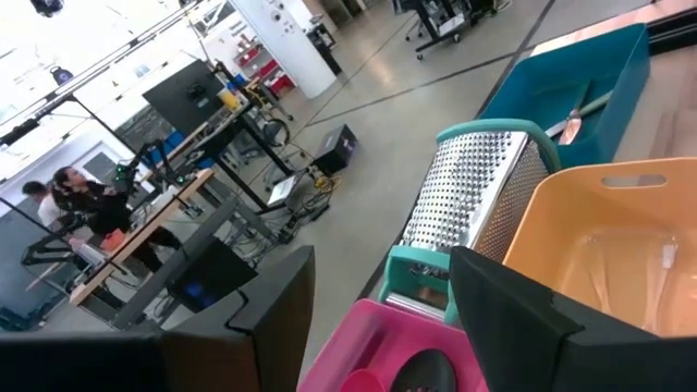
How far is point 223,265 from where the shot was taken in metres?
2.57

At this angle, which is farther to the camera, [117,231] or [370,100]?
[370,100]

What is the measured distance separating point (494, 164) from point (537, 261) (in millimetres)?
114

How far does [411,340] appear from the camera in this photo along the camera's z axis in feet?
1.33

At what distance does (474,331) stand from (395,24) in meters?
6.33

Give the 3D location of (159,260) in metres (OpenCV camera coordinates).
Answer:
(-1.496, 0.479, 2.730)

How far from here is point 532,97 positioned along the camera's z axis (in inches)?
24.57

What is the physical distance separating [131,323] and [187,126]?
56.65 inches

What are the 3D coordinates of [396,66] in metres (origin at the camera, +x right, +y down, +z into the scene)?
(0.579, -1.690, 4.495)

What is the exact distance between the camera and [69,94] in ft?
12.12

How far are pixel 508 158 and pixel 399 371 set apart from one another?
261 mm

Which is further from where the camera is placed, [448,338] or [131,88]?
[131,88]

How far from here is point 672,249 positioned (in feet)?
1.01

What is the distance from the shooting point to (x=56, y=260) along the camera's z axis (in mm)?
2372

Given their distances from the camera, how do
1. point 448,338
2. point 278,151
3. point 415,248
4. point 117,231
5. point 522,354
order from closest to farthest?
point 522,354 → point 448,338 → point 415,248 → point 117,231 → point 278,151

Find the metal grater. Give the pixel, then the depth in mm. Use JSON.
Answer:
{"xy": [471, 201], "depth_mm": 383}

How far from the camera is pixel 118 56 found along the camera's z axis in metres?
4.02

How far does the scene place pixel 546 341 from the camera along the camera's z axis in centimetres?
6.2
